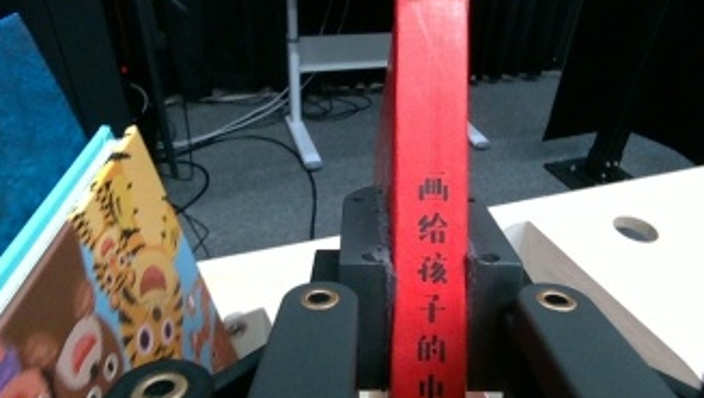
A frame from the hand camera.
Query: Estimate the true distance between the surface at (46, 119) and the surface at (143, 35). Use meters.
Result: ~1.291 m
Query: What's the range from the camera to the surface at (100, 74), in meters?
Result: ~1.234 m
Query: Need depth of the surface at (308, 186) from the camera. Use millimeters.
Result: ~1751 mm
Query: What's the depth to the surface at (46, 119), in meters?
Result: ~0.128 m
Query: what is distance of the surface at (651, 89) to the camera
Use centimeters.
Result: ~159.4 cm
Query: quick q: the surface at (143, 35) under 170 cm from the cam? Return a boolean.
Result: true
